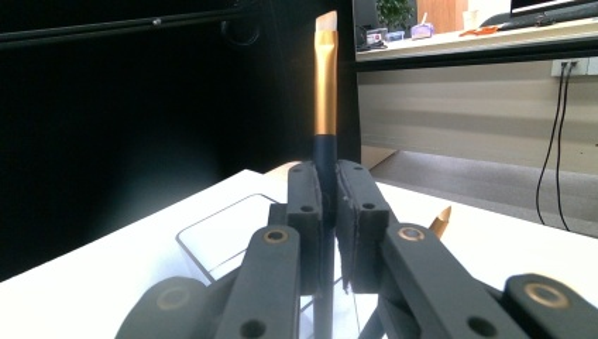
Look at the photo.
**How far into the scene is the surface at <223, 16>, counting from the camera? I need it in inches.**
around 47.2 in

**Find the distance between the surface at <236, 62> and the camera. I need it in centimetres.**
around 128.4 cm

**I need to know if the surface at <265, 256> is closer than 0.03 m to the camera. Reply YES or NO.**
NO

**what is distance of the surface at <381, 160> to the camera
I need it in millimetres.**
around 1855 mm

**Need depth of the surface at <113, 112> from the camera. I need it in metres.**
around 1.014 m

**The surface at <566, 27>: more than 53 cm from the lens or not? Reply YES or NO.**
YES

